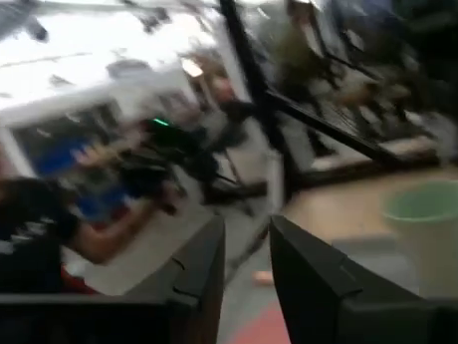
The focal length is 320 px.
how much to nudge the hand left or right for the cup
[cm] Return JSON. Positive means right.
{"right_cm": 18.4}
